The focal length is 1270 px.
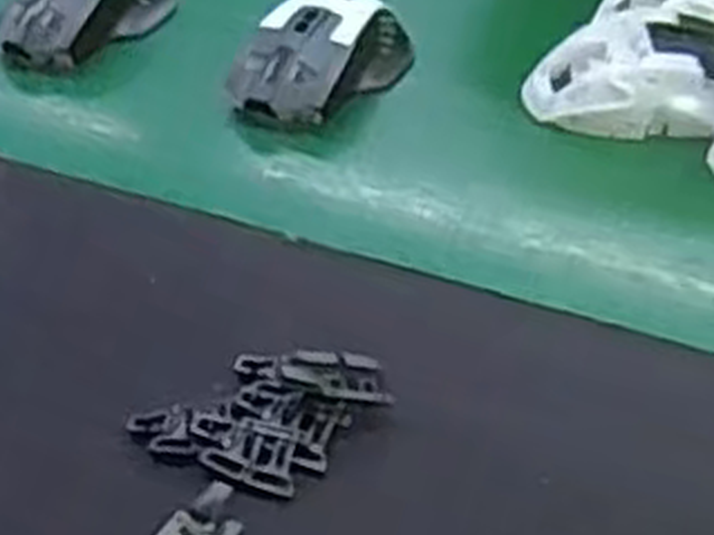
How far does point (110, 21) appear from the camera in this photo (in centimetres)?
70.8

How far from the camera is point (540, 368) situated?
51.1 centimetres

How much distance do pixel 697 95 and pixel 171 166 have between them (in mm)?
256

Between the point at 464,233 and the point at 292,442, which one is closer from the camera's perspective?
the point at 292,442

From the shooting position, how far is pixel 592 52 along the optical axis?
0.648 metres

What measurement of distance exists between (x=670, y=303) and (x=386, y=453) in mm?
149

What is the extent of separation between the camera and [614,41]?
0.644 meters

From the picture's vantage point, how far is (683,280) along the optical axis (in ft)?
1.841

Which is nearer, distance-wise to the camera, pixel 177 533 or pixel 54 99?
pixel 177 533

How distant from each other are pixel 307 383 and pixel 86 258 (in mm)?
134

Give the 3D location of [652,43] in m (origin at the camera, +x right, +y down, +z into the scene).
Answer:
(0.141, -0.107, 0.634)

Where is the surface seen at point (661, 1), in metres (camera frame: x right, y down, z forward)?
(0.157, -0.139, 0.690)

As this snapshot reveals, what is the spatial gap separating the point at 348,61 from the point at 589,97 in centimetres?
11.9

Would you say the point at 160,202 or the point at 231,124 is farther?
the point at 231,124

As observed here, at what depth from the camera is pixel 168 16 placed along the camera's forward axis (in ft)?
2.426

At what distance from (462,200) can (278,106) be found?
10.8 cm

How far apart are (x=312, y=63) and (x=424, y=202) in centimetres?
9.9

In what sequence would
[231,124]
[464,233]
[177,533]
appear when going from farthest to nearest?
[231,124] → [464,233] → [177,533]

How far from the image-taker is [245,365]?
1.659ft

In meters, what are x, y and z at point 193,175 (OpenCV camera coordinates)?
(-0.081, -0.045, 0.624)

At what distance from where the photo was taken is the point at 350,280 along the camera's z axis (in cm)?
55.1

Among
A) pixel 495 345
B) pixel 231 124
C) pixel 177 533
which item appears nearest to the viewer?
pixel 177 533

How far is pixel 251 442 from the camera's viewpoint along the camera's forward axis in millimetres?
477
